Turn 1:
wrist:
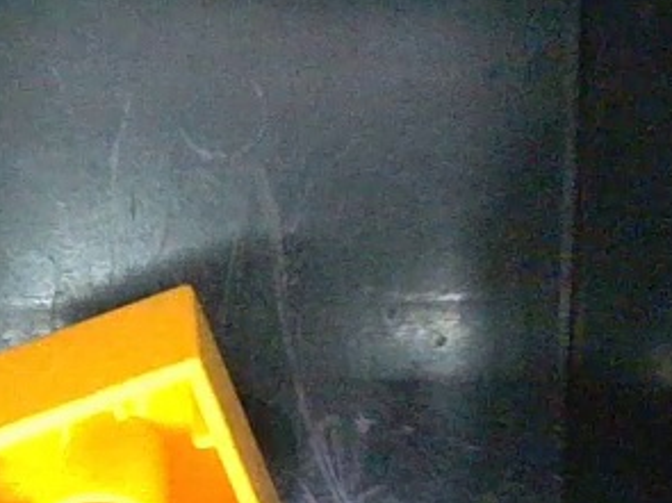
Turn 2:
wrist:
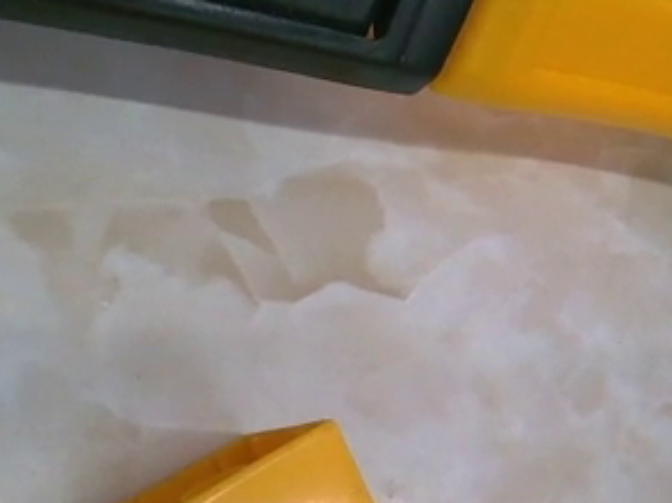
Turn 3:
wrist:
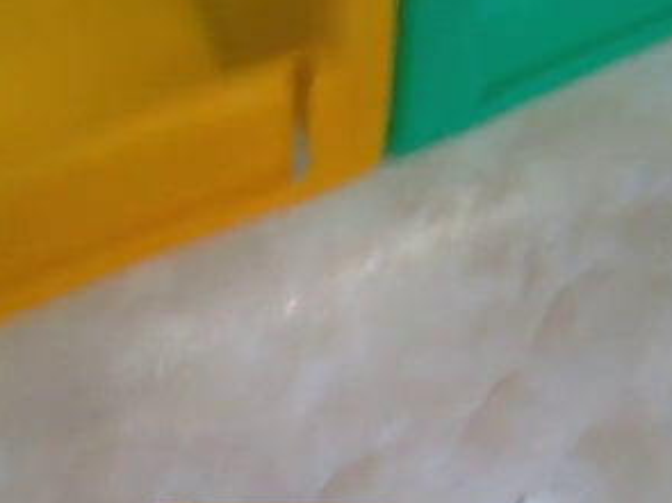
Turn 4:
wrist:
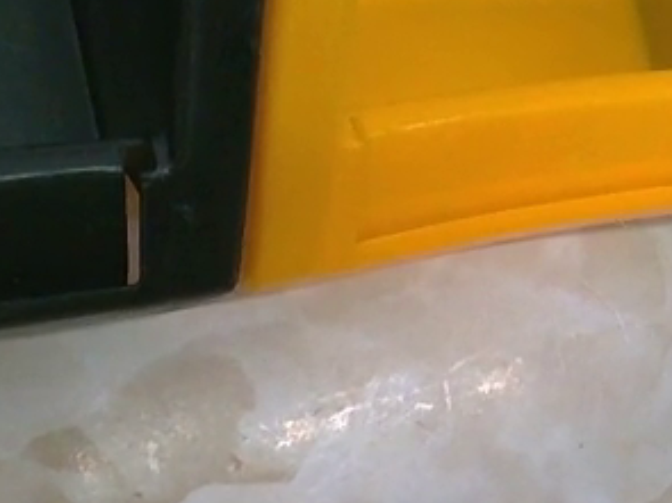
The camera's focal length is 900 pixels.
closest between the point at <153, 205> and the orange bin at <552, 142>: point at <153, 205>
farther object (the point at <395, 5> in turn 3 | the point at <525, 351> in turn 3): point at <525, 351> in turn 3
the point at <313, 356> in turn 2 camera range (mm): 173
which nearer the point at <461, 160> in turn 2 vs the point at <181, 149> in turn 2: point at <181, 149> in turn 2
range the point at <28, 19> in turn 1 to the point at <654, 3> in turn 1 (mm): 79
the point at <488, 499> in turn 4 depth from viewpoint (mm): 174
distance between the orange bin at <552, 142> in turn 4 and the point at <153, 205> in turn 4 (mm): 64
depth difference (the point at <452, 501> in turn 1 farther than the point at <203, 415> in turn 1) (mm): 41
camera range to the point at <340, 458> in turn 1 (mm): 128
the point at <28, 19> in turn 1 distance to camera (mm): 123
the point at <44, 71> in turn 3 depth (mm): 169
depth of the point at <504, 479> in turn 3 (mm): 194
